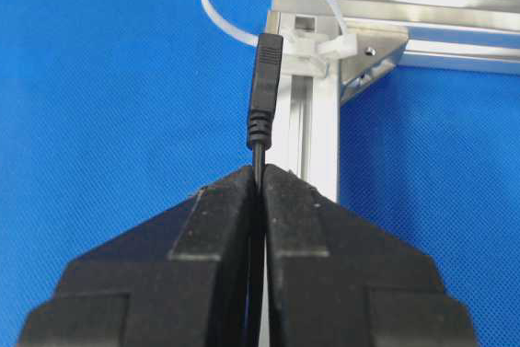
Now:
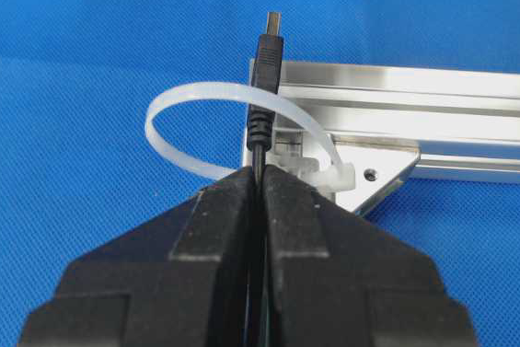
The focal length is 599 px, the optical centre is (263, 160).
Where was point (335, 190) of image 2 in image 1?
[342, 57]
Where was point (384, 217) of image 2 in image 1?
[379, 95]
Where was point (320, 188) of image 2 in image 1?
[330, 54]
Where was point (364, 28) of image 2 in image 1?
out of view
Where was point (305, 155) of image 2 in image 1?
[318, 32]
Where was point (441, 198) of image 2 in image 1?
[426, 82]
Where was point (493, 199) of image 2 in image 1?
[469, 84]
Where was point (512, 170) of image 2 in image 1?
[483, 58]
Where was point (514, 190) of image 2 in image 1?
[486, 77]
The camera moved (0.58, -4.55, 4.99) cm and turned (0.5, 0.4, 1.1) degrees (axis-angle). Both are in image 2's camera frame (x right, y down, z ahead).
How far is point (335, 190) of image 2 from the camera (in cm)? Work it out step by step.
Same point in image 1: (342, 57)
Lens distortion: small
Corrected for the turn = (342, 57) rotated by (-0.5, -0.4, -1.1) degrees = (336, 61)
Parallax in y = 61 - 190 = -129 px
Pixels from centre = 61 - 160 = -99 px
Depth = (focal length * move down - pixels from centre * move ahead) / parallax = (599 * (-4.55) - (-99) * 4.99) / (-129) = (-2725.45 - (-494.01)) / (-129) = -2231.44 / (-129) = 17.3 cm
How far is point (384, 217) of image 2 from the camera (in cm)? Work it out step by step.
Same point in image 1: (379, 95)
Lens distortion: small
Corrected for the turn = (379, 95) rotated by (-0.5, -0.4, -1.1) degrees = (373, 98)
Parallax in y = 98 - 217 = -119 px
Pixels from centre = 98 - 160 = -62 px
Depth = (focal length * move down - pixels from centre * move ahead) / parallax = (599 * (-4.55) - (-62) * 4.99) / (-119) = (-2725.45 - (-309.38)) / (-119) = -2416.07 / (-119) = 20.3 cm
